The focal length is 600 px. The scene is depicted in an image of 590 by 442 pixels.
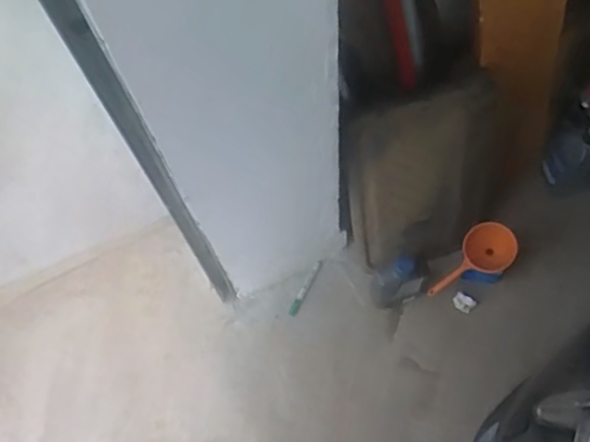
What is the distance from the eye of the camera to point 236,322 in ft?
4.592

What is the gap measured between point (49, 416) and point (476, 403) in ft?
3.253

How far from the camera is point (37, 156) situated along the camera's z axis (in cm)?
157.8

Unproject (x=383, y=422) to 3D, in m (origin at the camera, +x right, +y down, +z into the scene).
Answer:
(0.197, 0.450, 1.333)

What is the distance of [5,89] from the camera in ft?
5.464

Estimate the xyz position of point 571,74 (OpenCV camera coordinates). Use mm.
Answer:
(645, -341, 1390)

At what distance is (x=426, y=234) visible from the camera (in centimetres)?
128.0

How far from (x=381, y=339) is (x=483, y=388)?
0.244m

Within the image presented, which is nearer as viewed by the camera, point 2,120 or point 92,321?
point 92,321

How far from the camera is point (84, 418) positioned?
4.632 ft

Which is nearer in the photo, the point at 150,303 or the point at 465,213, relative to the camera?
the point at 465,213

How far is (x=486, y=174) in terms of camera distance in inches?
49.37

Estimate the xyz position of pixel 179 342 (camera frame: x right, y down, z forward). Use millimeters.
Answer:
(-274, 288, 1426)

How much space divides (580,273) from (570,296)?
0.067m

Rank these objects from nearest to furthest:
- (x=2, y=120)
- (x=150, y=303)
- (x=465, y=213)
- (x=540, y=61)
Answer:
(x=540, y=61)
(x=465, y=213)
(x=150, y=303)
(x=2, y=120)

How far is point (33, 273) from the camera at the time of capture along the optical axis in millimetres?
1520

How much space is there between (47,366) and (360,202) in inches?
34.11

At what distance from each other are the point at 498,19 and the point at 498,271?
543 mm

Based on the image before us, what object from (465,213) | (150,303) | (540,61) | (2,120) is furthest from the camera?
(2,120)

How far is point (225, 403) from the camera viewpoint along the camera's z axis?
51.98 inches

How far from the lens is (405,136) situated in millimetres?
1145

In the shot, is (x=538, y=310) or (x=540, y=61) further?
(x=538, y=310)

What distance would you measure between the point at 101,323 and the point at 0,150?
1.840ft
